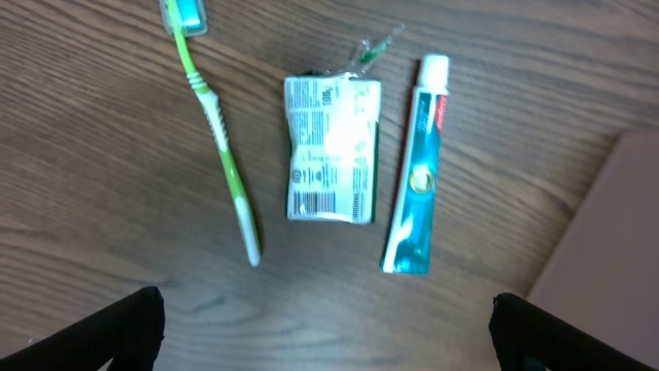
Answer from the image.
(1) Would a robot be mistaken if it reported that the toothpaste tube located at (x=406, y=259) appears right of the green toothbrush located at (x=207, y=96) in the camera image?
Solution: no
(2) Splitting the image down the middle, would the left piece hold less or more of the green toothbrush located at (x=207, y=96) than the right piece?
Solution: more
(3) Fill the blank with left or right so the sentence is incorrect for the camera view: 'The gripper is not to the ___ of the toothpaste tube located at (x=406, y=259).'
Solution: left
